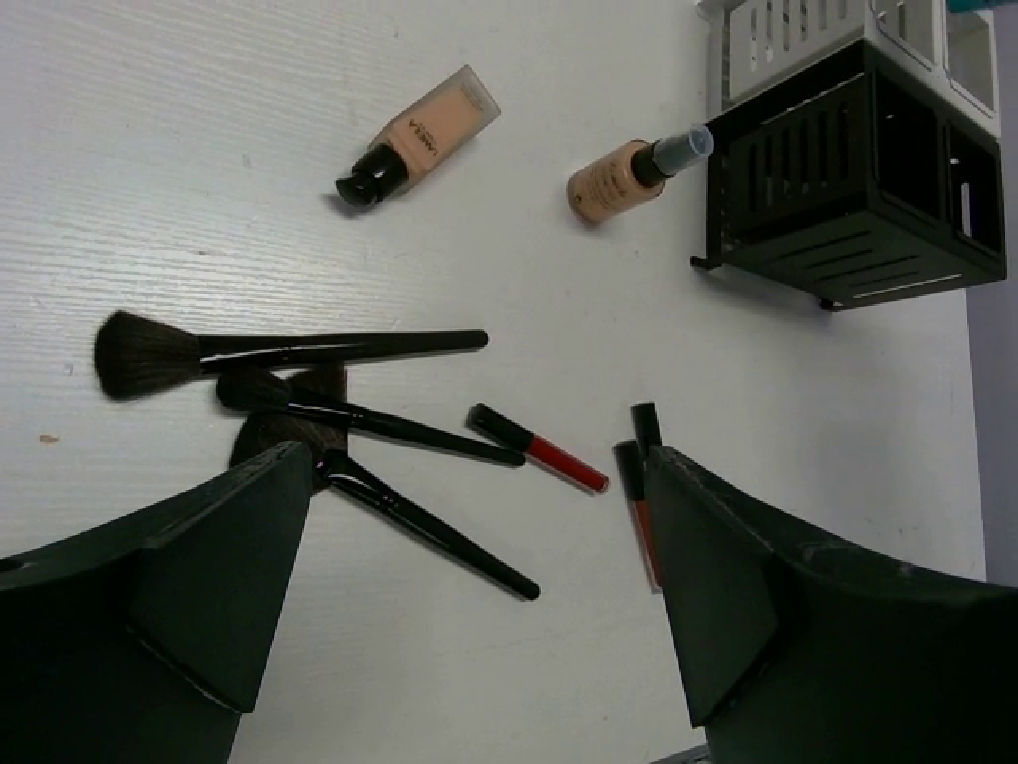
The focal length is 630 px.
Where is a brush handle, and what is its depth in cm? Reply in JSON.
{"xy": [338, 468], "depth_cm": 30.3}
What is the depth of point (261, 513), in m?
0.121
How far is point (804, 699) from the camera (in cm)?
7.1
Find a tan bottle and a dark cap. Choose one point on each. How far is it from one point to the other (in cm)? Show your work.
Tan bottle: pixel (457, 110), depth ≈ 32.9 cm
Dark cap: pixel (379, 171), depth ≈ 31.0 cm
Difference in the image plane ≈ 5.4 cm
Depth difference = 32.9 − 31.0 = 1.9 cm
Straight-line distance = √(difference in the image plane² + depth difference²) = √(5.4² + 1.9²) = 5.7 cm
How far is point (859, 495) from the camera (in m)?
0.557
